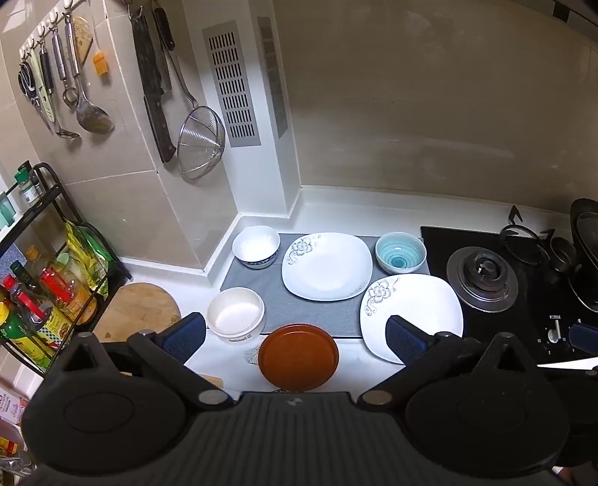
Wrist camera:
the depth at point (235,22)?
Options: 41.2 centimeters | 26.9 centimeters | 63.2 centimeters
41.2 centimeters
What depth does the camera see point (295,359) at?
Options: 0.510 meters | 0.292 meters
0.510 meters
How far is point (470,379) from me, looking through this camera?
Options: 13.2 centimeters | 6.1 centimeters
6.1 centimeters
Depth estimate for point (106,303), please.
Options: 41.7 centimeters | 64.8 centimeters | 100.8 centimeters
64.8 centimeters
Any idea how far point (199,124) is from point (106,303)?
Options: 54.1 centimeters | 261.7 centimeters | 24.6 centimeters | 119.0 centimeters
54.1 centimeters
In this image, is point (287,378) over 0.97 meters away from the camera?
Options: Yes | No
No
